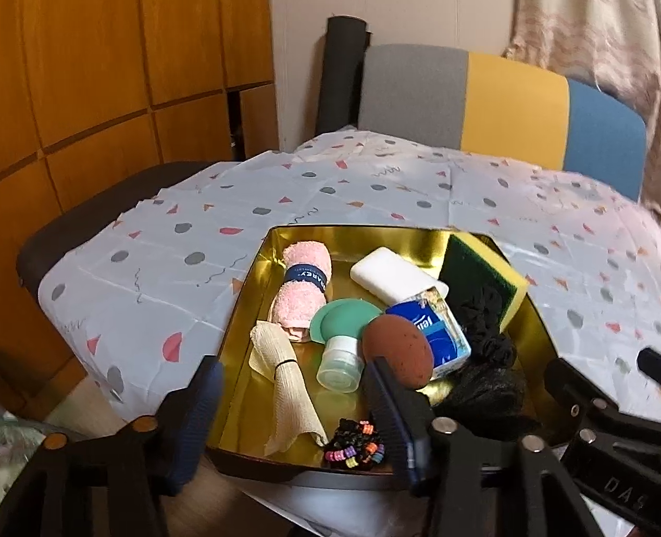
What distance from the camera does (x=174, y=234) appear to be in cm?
46.1

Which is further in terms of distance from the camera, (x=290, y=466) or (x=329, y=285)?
(x=329, y=285)

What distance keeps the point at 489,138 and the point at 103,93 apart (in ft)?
3.85

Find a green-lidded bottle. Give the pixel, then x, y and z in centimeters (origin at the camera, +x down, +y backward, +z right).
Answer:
(340, 358), at (6.9, -24.2, 0.8)

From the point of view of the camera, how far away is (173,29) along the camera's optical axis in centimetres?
72.3

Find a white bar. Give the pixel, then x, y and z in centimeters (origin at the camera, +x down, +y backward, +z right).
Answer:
(392, 275), at (0.7, -33.7, 6.6)

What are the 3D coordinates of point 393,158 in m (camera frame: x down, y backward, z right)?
(-0.256, -0.708, 0.150)

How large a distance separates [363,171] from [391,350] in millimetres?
519

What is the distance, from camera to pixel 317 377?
0.799 feet

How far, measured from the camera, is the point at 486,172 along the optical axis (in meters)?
0.69

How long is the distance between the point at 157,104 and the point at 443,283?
0.95 meters

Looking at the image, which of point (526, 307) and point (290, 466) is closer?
point (290, 466)

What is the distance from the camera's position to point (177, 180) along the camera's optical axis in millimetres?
670

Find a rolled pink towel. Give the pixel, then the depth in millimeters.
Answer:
[303, 290], 300 millimeters

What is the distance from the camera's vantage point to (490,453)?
66 mm

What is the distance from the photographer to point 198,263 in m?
0.40

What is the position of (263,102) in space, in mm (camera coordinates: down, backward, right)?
(-764, -1310, -287)

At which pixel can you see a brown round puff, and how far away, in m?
(397, 342), 0.217 m

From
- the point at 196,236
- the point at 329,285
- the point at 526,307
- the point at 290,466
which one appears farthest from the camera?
the point at 196,236

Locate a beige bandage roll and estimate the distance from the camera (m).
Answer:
(288, 382), 0.212 m

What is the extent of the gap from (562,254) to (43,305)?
86.5 cm

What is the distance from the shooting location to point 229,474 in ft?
0.61
